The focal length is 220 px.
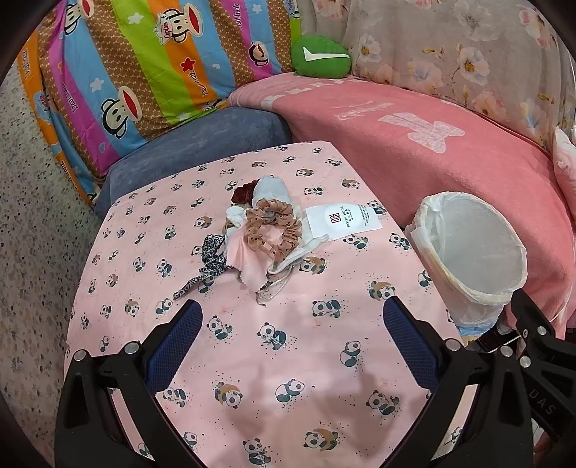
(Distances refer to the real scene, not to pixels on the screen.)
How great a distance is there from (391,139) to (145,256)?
0.587 meters

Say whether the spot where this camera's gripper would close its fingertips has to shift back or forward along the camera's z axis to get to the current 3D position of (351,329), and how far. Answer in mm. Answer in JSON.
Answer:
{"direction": "forward", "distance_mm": 105}

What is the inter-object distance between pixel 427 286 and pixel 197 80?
110.1 centimetres

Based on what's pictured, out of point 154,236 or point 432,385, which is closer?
point 432,385

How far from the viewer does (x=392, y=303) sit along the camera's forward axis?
10.1cm

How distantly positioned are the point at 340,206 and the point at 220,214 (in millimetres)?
212

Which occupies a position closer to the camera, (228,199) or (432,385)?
(432,385)

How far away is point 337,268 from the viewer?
0.957ft

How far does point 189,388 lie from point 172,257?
0.215 metres

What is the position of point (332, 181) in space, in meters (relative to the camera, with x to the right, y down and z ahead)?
(0.076, -0.106, 0.419)

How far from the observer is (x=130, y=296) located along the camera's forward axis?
28.9cm

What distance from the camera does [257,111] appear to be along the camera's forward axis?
2.663ft

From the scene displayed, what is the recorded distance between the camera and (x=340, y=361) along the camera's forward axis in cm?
21.2

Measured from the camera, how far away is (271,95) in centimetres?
78.8

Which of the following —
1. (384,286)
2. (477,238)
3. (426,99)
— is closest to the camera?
(384,286)

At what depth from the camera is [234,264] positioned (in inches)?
9.70

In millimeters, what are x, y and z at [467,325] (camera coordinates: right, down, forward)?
(279, 144, 250)

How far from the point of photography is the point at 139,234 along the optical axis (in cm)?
38.4

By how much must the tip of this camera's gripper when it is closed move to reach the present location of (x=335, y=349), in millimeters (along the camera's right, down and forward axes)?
(47, 92, 92)

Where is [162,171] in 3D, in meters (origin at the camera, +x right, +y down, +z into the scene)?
(-0.407, -0.202, 0.585)

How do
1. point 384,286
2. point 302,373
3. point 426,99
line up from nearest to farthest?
point 302,373, point 384,286, point 426,99

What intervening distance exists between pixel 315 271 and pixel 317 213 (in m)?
0.098

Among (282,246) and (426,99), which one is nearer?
(282,246)

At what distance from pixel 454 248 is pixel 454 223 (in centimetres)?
7.8

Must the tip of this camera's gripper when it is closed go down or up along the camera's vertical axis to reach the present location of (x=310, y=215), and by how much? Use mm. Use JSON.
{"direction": "up", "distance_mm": 66}

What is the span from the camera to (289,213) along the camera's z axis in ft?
0.905

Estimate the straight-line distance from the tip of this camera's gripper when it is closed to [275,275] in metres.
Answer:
0.166
